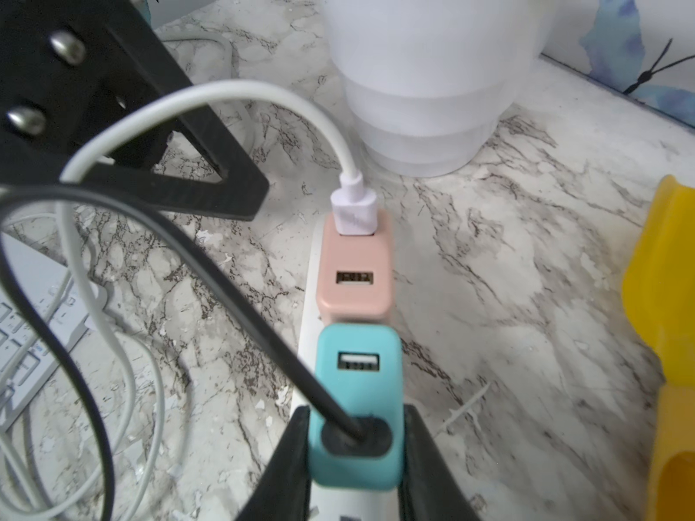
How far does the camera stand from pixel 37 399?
0.168m

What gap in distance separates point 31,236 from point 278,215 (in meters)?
0.201

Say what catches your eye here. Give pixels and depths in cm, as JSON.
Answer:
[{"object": "pink square plastic charger", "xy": [354, 279], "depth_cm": 10.0}, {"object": "teal square plastic charger", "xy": [356, 374], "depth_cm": 8.1}]

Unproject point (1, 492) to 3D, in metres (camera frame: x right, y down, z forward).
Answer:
(-0.175, 0.109, 0.148)

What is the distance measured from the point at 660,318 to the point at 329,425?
17.3 cm

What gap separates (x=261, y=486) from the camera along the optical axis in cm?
6.5

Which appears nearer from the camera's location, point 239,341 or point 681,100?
point 239,341

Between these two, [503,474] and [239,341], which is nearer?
[503,474]

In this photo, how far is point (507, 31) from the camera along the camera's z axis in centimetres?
11.6

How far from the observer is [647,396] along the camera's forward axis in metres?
0.132

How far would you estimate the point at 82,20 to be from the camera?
70 mm

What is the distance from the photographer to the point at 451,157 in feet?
0.603

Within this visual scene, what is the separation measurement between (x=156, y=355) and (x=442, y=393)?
16.2 centimetres

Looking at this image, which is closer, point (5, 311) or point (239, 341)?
point (239, 341)

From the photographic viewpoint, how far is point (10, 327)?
0.610 feet

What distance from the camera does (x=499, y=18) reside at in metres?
0.111

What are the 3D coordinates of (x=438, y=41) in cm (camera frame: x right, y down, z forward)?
(3.7, -8.2, 11.7)

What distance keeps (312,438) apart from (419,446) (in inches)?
1.09
